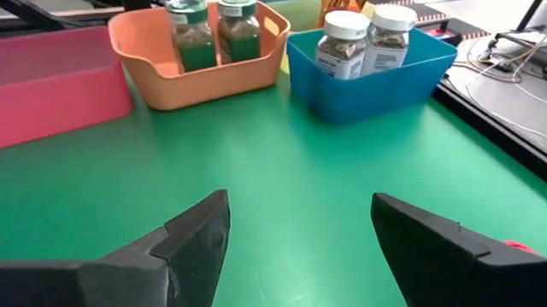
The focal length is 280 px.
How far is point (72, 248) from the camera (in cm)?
21.5
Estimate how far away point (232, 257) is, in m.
0.213
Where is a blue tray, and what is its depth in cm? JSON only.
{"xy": [344, 101], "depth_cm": 30.1}
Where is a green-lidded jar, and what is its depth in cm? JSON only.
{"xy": [238, 22], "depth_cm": 31.2}
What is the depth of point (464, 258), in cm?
6.0
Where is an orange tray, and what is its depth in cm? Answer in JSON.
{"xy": [172, 89], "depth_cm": 31.4}
